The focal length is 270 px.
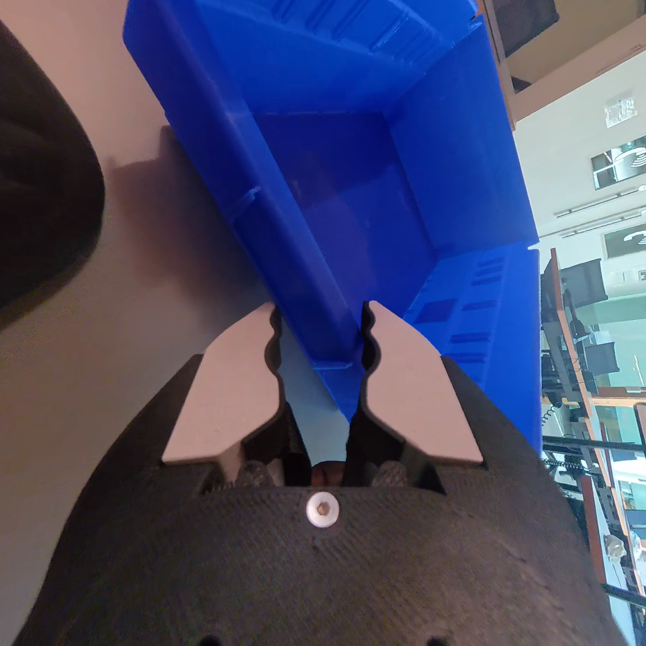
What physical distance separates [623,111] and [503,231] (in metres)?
4.73

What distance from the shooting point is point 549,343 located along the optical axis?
6.525 feet

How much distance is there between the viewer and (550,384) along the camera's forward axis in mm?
2615

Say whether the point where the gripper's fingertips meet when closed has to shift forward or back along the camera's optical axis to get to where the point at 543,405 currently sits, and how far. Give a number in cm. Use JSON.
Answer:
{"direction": "forward", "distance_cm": 330.5}

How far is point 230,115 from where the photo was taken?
0.292 ft

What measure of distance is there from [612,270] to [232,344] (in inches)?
234.37

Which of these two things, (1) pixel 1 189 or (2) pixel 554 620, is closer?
(2) pixel 554 620

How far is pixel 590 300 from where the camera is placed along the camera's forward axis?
2.43 metres

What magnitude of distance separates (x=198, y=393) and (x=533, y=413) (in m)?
0.15

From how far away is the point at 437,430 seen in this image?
0.07 meters

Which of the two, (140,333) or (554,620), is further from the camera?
(140,333)

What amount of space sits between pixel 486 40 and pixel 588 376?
8.647 ft

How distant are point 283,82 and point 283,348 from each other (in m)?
0.15

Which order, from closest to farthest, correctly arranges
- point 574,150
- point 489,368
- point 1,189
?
1. point 1,189
2. point 489,368
3. point 574,150

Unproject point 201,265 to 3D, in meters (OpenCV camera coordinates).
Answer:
(-0.057, -0.027, 0.128)

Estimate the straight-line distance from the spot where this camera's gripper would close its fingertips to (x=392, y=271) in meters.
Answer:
0.14

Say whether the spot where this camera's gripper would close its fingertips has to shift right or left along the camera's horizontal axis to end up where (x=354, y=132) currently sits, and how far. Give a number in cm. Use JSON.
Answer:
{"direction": "right", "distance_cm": 2.8}

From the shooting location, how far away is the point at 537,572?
0.04m

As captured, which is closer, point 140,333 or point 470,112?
point 140,333

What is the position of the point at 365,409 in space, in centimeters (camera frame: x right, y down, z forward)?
(1.2, 2.4, 7.3)

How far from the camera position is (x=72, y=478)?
0.284 ft

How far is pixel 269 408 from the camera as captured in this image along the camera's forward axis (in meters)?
0.07

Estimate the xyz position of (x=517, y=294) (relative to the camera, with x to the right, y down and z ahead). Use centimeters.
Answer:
(15.3, -2.2, 21.4)

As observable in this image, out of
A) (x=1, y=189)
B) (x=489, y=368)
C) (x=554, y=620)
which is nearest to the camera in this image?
(x=554, y=620)

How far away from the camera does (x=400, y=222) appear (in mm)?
284

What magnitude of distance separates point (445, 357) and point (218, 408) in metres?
0.07

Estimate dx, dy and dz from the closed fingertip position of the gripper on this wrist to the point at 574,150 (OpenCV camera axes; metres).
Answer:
(3.133, -2.136, 3.232)
